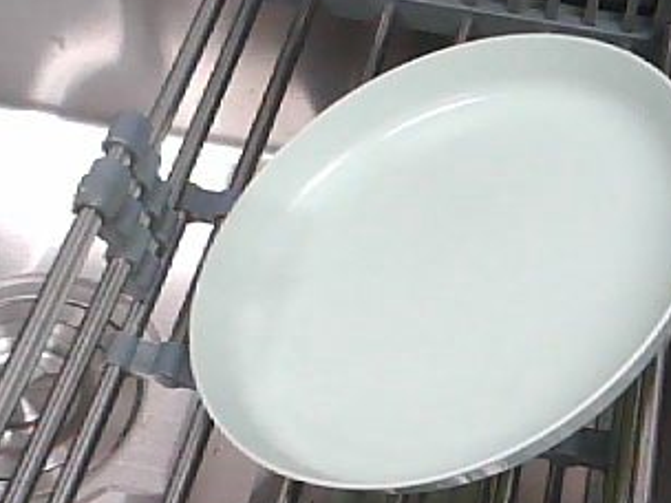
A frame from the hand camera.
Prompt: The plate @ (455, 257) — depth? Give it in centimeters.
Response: 36.6 cm.

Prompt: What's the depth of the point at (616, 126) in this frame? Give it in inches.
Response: 14.1 in.

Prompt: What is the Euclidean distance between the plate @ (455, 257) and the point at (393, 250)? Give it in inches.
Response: 1.0 in.

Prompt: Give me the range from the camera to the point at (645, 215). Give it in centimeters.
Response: 33.0 cm.

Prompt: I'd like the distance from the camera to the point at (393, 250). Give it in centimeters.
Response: 37.9 cm.

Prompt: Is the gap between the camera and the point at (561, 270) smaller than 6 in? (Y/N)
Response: N.

